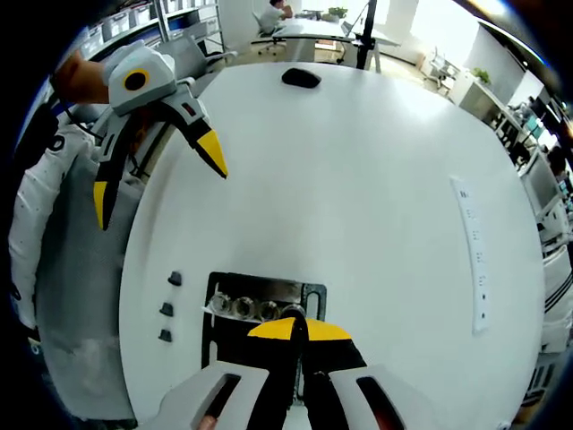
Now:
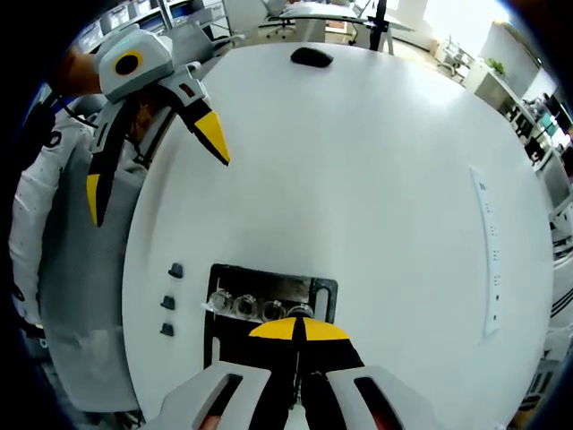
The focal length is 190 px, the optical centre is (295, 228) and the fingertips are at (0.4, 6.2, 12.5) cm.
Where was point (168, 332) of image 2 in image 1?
[166, 338]
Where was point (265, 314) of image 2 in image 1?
[262, 315]
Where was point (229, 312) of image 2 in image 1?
[228, 313]
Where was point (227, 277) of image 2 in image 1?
[225, 282]
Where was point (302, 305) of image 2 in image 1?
[294, 305]
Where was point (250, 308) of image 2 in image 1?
[247, 309]
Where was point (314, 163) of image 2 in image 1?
[304, 177]
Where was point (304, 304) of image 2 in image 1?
[297, 304]
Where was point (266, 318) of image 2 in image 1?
[263, 318]
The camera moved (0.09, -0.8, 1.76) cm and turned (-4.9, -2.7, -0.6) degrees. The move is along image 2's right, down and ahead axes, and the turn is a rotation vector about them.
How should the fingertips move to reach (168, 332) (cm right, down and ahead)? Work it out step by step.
Same point in image 1: (166, 338)
Lens distortion: too large to triangulate
Estimated depth ≈ 17.0 cm
Right of the camera ≈ -15.7 cm
Down from the camera ≈ 12.9 cm
From the fingertips = (right, down, depth) - fingertips = (-15.7, 12.9, 17.0) - (0.4, 6.2, 12.5) = (-16.1, 6.7, 4.5) cm
Between the fingers? no
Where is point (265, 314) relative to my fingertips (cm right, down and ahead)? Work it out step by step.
Same point in image 1: (262, 315)
Lens distortion: small
Without the rotation = (262, 315) rotated by (4.9, 2.7, 0.6) degrees = (271, 295)
Parallax in y = 295 - 314 = -19 px
Pixels from centre = 295 - 228 = 67 px
Depth = (focal length × move down - pixels from centre × move ahead) / parallax = (190 × (-0.8) - 67 × 1.76) / (-19) = (-152 - 117.92) / (-19) = -269.92 / (-19) = 14.2 cm
Right of the camera ≈ -2.4 cm
Down from the camera ≈ 7.0 cm
From the fingertips = (right, down, depth) - fingertips = (-2.4, 7.0, 14.2) - (0.4, 6.2, 12.5) = (-2.8, 0.8, 1.7) cm
Between the fingers? no
